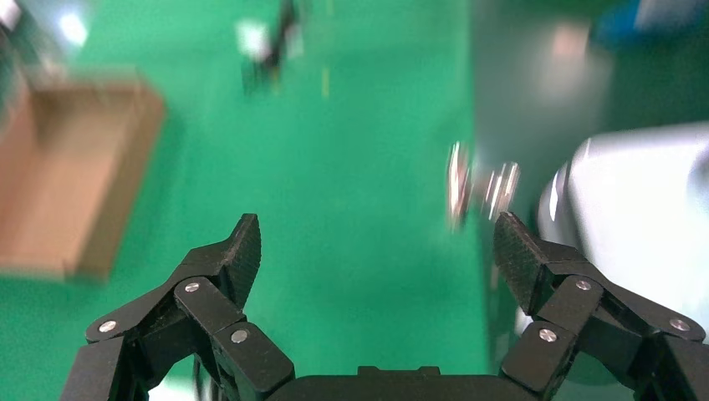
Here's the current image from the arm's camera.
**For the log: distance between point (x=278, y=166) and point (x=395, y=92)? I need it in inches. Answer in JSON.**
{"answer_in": 6.5}

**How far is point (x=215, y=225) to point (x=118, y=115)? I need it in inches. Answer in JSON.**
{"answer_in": 9.3}

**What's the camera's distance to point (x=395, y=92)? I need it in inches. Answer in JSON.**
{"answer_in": 17.2}

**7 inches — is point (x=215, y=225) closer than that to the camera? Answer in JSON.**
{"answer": false}

